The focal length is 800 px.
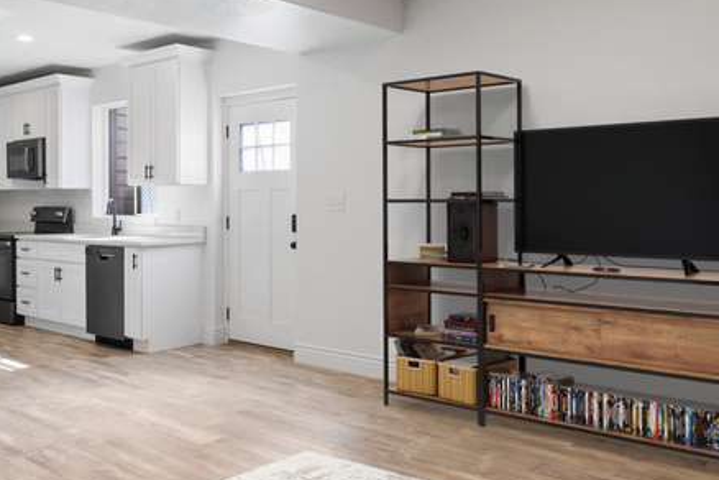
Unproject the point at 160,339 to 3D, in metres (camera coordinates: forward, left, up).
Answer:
(6.37, 1.56, -0.77)

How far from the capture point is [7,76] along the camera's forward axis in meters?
8.37

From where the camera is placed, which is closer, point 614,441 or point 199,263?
point 614,441

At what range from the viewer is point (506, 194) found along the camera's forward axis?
4483 mm

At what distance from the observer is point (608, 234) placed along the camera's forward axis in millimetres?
3952

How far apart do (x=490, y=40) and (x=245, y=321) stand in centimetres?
318

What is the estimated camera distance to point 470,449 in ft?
12.5

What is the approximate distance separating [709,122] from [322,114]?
107 inches

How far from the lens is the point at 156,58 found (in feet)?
21.9

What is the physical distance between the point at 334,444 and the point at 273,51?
3.37 metres

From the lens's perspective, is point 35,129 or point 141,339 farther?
point 35,129

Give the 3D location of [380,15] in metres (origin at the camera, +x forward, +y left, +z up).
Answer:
(4.86, -0.13, 1.38)

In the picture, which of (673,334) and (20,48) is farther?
(20,48)

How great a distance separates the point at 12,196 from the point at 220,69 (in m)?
3.88

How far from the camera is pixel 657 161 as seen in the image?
149 inches

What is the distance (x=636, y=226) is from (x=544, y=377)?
3.02ft

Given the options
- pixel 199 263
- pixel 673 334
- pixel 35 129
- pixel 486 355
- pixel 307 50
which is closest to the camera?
pixel 673 334

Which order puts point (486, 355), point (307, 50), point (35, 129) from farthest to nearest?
1. point (35, 129)
2. point (307, 50)
3. point (486, 355)

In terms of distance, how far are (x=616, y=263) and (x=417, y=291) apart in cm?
120

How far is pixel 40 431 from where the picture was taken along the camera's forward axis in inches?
166

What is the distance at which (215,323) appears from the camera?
6722 millimetres

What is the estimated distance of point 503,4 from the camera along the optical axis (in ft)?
15.0

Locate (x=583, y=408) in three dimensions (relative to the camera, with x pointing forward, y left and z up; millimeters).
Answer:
(3942, -1104, -822)
